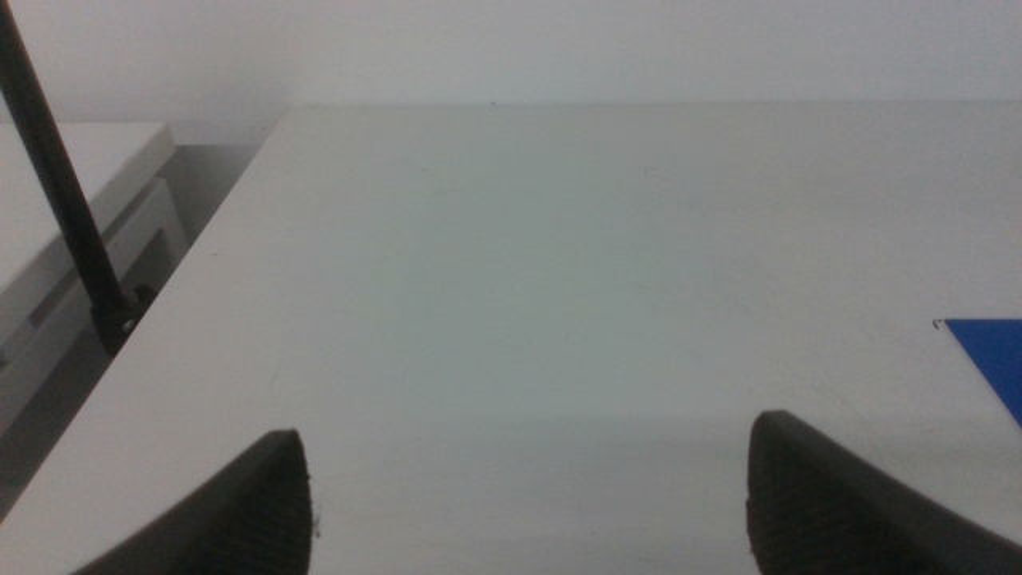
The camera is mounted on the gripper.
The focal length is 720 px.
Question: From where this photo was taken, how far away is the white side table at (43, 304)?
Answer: 0.439 metres

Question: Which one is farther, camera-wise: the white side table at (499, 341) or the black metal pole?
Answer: the black metal pole

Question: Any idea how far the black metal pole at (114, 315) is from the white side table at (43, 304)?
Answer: 0.044 metres

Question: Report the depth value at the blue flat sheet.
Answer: 0.345 metres

